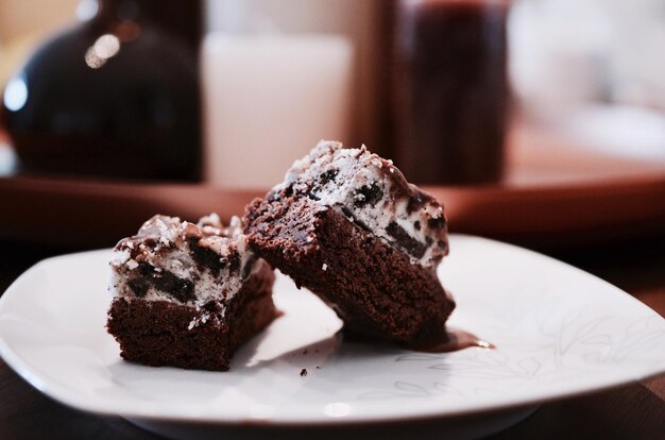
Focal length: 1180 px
Prompt: Tell me the distance between the camera and the dark brown cake sponge located at 350,268. (in cm)
Response: The depth is 34.2 centimetres.

Prompt: Find the real distance, not the image one, between the white candle located at 271,103 and the surface at 329,63. (in cm)
Response: roughly 3.2 centimetres

Prompt: How far back from the lens is the white candle located at 271,103 in cm?
Response: It's about 52.9 centimetres away.

Prompt: Please report the distance between the lens and the dessert located at 358,241. (in cm)
Response: It's about 34.3 centimetres away.

